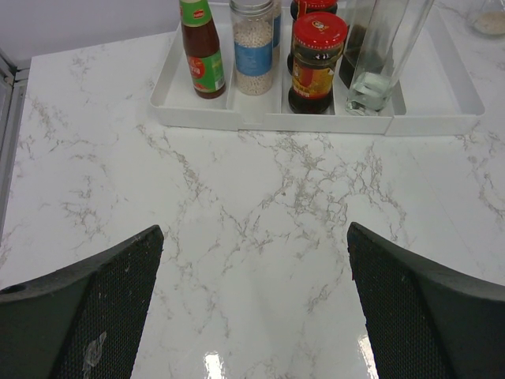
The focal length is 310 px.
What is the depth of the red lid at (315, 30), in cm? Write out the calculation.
True span ≈ 6.4 cm
Endpoints: (293, 30), (346, 30)
Span in pixels = 346 − 293 = 53 px
Distance = focal length × true span / span in pixels = 310 × 6.4 / 53 = 37.4 cm
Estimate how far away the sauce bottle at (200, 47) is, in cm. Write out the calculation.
True span ≈ 4.7 cm
Endpoints: (186, 50), (218, 45)
Span in pixels = √((218 − 186)² + (50 − 45)²) = 32 px
Distance = focal length × true span / span in pixels = 310 × 4.7 / 32 = 45.5 cm
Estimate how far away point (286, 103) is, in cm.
50.1
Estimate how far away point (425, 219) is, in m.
0.41
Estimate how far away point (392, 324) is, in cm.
9.7
